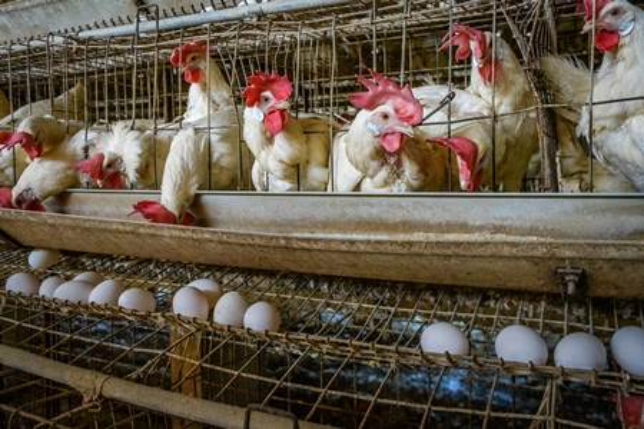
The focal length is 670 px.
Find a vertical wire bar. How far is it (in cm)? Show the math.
Pixel: (331, 103)
Edges: (331, 190), (334, 16)
Size in pixels = sqrt((334 - 331)**2 + (190 - 16)**2) = 174 px
Real size ~ 24.2 cm
Depth = focal length * real size / size in pixels = 670 * 24.2 / 174 = 93.2 cm
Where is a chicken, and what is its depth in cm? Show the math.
Pixel: (501, 100)
Edges: (478, 30), (521, 188)
Size in pixels = sqrt((521 - 478)**2 + (188 - 30)**2) = 164 px
Real size ~ 23.0 cm
Depth = focal length * real size / size in pixels = 670 * 23.0 / 164 = 94.0 cm
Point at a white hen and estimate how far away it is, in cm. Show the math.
Pixel: (284, 137)
Edges: (256, 72), (306, 189)
Size in pixels = sqrt((306 - 256)**2 + (189 - 72)**2) = 127 px
Real size ~ 18.3 cm
Depth = focal length * real size / size in pixels = 670 * 18.3 / 127 = 96.5 cm
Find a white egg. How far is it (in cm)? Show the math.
Pixel: (521, 345)
Edges: (497, 338), (547, 352)
Size in pixels = sqrt((547 - 497)**2 + (352 - 338)**2) = 52 px
Real size ~ 5.7 cm
Depth = focal length * real size / size in pixels = 670 * 5.7 / 52 = 73.4 cm
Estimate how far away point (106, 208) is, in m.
1.048
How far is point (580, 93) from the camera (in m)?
0.958
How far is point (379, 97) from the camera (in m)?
0.852
